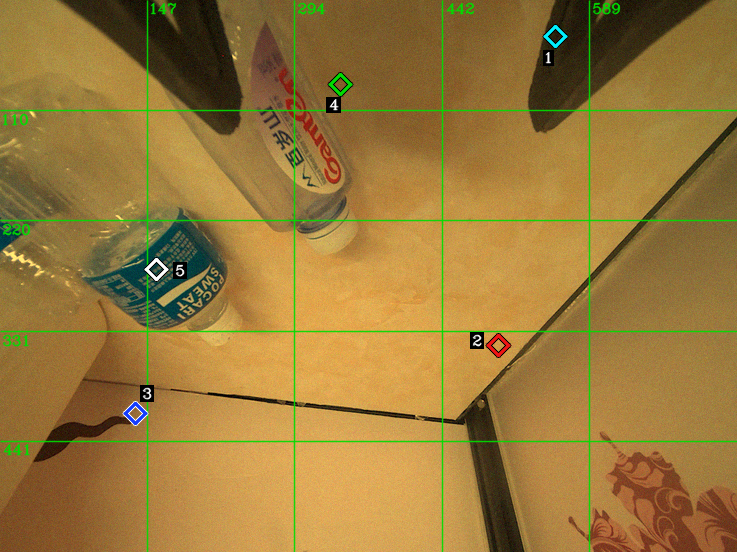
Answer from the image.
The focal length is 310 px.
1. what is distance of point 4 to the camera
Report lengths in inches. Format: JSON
{"value_in": 6.6}
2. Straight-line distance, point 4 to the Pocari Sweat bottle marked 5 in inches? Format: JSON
{"value_in": 5.5}
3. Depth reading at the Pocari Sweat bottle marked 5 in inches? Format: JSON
{"value_in": 7.2}
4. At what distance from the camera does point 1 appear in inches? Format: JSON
{"value_in": 3.1}
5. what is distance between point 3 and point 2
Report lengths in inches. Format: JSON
{"value_in": 17.0}
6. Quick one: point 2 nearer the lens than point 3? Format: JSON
{"value": true}
